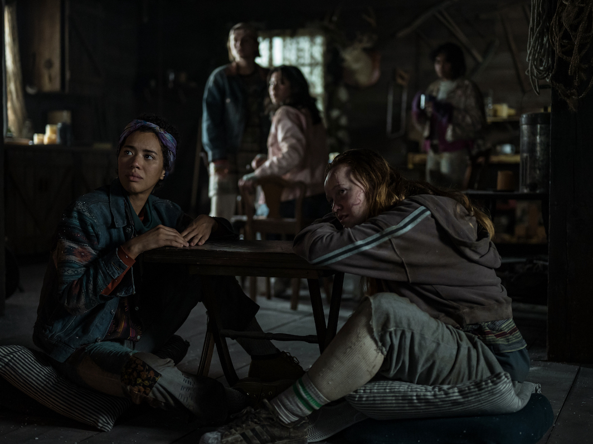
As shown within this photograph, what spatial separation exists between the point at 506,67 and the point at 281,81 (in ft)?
16.9

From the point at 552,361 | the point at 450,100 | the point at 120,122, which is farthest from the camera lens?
the point at 120,122

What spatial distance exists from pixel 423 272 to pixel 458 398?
1.32ft

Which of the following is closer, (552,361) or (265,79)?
(552,361)

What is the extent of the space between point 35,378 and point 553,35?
281 centimetres

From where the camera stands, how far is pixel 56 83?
28.1 feet

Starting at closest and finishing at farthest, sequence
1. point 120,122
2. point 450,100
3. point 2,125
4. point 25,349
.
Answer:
point 25,349
point 2,125
point 450,100
point 120,122

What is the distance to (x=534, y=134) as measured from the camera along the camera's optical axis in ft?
15.3

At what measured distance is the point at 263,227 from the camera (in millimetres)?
4908

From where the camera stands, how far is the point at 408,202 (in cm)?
213

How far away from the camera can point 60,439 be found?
228cm

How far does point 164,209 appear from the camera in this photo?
2.80 metres

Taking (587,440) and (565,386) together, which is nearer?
(587,440)

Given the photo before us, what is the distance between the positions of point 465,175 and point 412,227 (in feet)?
12.8

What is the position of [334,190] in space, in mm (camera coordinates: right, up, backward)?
(130, 109, -2257)

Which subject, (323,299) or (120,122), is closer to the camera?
(323,299)

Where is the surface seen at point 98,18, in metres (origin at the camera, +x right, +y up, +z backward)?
(-2.85, 2.93, -9.46)

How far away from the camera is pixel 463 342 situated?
2.08 meters

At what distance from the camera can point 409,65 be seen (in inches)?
377

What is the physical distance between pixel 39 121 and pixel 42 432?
7.15 metres

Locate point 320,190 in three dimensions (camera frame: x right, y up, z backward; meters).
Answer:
(0.18, 0.25, -5.11)

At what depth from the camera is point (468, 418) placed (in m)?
2.11

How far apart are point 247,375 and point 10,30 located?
675 cm
